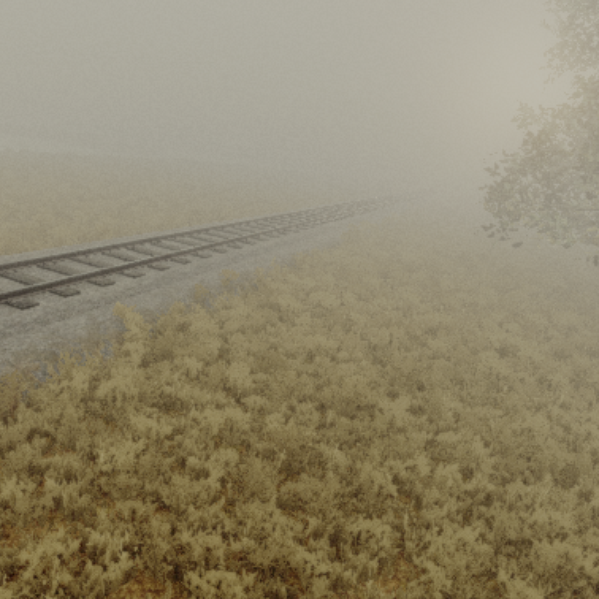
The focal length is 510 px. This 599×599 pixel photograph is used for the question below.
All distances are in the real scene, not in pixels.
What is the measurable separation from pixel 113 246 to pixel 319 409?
332 inches

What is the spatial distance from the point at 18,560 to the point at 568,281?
22.0 meters

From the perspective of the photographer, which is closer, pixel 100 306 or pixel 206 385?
pixel 206 385

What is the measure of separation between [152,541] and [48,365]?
4.14 m

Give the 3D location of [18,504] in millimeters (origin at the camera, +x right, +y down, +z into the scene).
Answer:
(-3026, 2200, 5347)

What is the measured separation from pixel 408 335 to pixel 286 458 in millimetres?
6586

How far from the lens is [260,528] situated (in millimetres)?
5617

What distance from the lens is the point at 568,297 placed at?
19466 mm

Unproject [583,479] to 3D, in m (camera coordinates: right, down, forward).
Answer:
(4.23, 2.69, 7.85)

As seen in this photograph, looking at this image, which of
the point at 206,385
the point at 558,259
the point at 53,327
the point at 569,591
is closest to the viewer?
the point at 569,591

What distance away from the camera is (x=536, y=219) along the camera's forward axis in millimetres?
20328

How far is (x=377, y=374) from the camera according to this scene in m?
9.95

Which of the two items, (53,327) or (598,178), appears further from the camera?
(598,178)

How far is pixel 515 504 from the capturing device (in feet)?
23.2

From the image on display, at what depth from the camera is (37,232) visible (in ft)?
50.3

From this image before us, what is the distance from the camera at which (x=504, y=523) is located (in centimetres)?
617

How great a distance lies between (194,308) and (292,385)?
4.08 metres

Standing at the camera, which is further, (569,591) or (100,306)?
(100,306)

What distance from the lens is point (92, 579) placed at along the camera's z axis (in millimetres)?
4751

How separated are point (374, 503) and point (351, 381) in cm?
240

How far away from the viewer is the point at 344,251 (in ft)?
66.6

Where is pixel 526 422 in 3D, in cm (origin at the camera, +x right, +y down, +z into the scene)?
(378, 205, 870)

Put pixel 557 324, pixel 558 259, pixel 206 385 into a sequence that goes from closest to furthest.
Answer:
1. pixel 206 385
2. pixel 557 324
3. pixel 558 259
